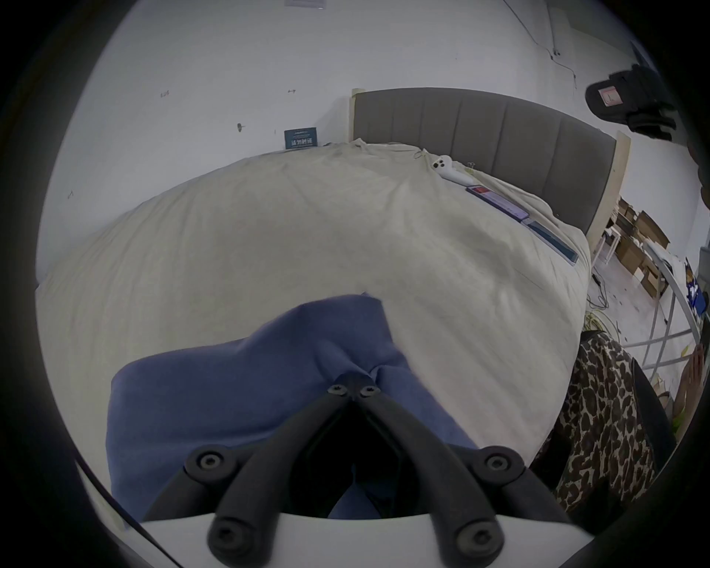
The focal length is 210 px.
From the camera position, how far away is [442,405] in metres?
0.125

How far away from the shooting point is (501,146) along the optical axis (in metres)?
0.410

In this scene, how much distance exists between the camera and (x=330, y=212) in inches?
12.27

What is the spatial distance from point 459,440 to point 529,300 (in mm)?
191

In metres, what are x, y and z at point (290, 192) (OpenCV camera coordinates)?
(-0.129, -0.184, 0.378)

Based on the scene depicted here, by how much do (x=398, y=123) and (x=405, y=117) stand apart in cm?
4.6

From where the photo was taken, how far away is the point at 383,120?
731 mm

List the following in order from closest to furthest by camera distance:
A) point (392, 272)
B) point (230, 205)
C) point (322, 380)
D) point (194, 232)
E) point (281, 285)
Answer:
point (322, 380)
point (281, 285)
point (392, 272)
point (194, 232)
point (230, 205)

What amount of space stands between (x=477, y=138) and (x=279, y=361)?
72.7 centimetres

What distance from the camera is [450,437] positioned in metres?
0.103

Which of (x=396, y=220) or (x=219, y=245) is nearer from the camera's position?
(x=219, y=245)

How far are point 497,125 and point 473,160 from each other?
0.144 metres

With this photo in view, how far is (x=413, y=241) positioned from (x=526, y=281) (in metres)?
0.166

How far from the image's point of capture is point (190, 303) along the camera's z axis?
0.174 meters

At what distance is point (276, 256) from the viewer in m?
0.233

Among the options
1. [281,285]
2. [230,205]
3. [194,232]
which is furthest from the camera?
[230,205]

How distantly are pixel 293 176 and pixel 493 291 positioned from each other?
47.9cm

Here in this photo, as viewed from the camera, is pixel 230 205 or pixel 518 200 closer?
pixel 230 205

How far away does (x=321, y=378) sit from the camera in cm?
12.3

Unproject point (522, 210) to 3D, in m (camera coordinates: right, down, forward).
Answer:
(0.407, -0.180, 0.384)

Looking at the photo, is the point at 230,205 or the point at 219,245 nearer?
the point at 219,245

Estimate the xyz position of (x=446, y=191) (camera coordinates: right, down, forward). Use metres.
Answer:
(0.200, -0.205, 0.407)

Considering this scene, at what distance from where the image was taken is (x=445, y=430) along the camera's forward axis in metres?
0.106
